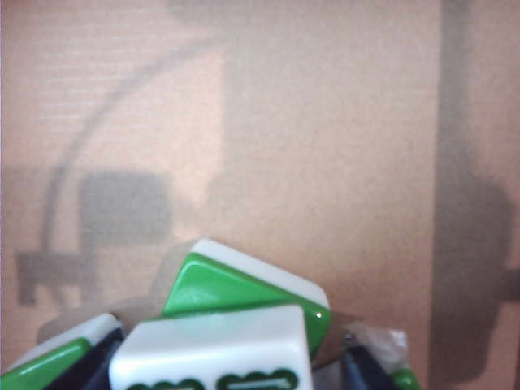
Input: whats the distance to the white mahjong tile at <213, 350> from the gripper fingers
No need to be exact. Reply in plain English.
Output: The white mahjong tile at <213, 350> sits 2 cm from the gripper's fingertips.
